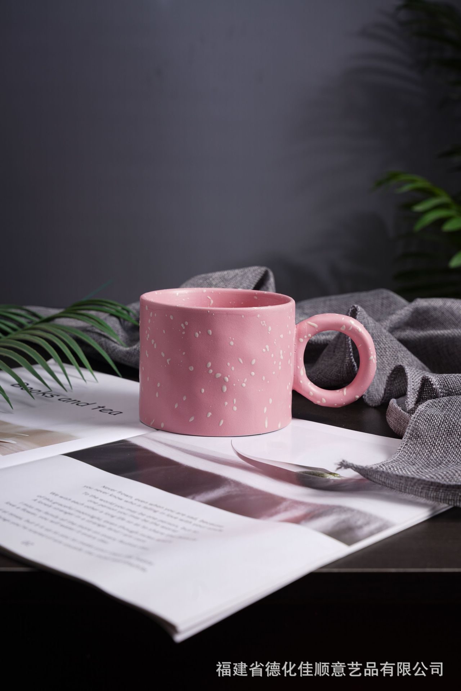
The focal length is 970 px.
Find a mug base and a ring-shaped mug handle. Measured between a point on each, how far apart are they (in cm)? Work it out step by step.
Mug base: pixel (215, 434), depth ≈ 52.9 cm
Ring-shaped mug handle: pixel (363, 356), depth ≈ 57.0 cm
Offset across the image ≈ 9.6 cm
Depth offset = 57.0 − 52.9 = 4.1 cm
Distance = √(offset across the image² + depth offset²) = √(9.6² + 4.1²) = 10.4 cm
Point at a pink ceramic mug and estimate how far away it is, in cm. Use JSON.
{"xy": [233, 361], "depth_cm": 52.4}
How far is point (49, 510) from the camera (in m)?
0.440
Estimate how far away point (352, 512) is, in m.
0.444
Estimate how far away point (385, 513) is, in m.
0.445
